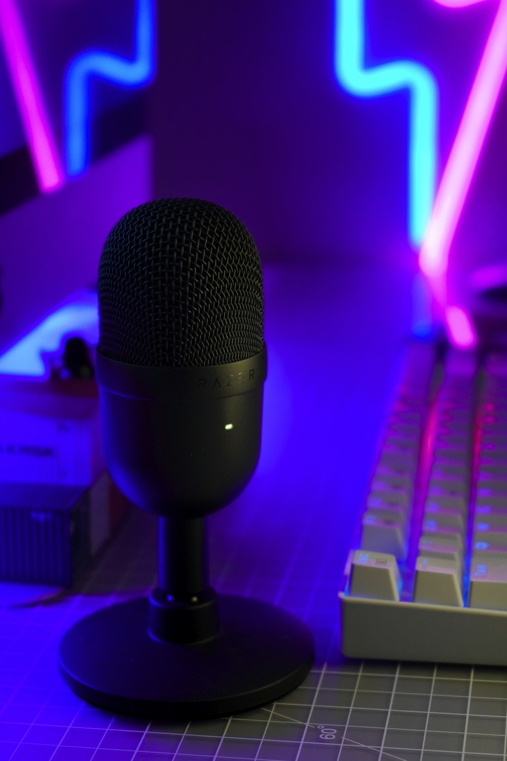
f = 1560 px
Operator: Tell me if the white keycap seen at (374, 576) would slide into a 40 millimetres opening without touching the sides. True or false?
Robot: True
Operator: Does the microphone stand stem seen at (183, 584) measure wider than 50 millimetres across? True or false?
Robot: False
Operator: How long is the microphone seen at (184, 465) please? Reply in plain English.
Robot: It's about 175 millimetres long.
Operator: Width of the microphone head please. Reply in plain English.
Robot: Just about 56 millimetres.
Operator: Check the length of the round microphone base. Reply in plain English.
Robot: I'd put the round microphone base at 88 millimetres.
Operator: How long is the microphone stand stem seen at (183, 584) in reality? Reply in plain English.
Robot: around 45 millimetres
